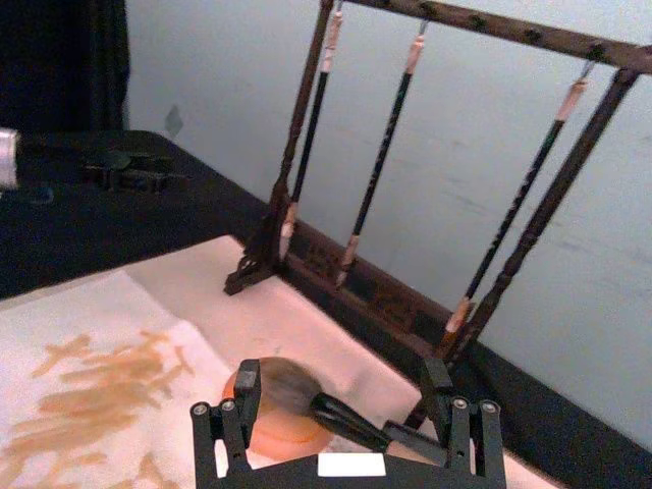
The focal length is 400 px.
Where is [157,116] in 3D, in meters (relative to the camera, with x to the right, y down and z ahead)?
(-0.375, -0.290, 0.901)

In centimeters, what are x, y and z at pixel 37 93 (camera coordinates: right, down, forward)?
(-60.6, -32.1, 84.0)

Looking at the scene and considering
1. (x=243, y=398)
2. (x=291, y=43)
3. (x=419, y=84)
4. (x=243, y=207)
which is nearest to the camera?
(x=243, y=398)

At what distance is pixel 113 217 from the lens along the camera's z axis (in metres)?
0.575

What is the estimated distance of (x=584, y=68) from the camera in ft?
1.263

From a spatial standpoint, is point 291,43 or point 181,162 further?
point 181,162

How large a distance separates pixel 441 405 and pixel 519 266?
0.217m

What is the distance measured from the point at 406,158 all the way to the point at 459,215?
102 mm

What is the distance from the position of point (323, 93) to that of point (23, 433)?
376mm

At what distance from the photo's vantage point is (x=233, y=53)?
0.691 meters

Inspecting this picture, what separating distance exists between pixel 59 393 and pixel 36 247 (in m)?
0.233

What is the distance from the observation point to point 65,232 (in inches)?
20.41

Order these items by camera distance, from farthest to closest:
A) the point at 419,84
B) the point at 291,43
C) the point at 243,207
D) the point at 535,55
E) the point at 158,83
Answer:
the point at 158,83 → the point at 243,207 → the point at 291,43 → the point at 419,84 → the point at 535,55

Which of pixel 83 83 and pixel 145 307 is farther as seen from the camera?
pixel 83 83

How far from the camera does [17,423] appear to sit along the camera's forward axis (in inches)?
12.00

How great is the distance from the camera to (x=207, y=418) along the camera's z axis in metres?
0.136

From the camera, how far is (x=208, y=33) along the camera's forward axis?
72.0 centimetres

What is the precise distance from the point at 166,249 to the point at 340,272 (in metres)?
0.258

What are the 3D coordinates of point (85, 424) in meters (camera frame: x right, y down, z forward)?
(-0.189, 0.142, 0.314)

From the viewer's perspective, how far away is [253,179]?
0.741 metres

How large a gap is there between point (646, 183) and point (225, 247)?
0.491 meters

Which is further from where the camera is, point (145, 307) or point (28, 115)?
point (28, 115)

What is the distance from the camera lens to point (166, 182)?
40.8 centimetres
